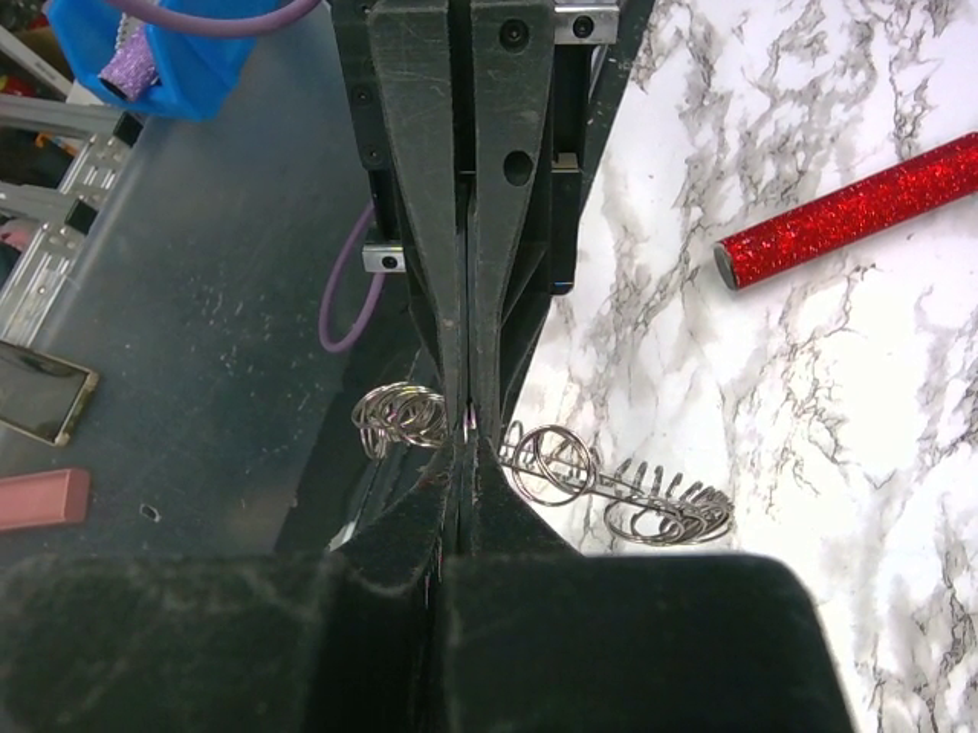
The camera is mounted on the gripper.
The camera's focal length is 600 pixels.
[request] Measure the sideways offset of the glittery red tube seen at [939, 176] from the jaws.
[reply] 30.8cm to the right.
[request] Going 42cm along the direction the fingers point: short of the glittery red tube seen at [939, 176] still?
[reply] No.
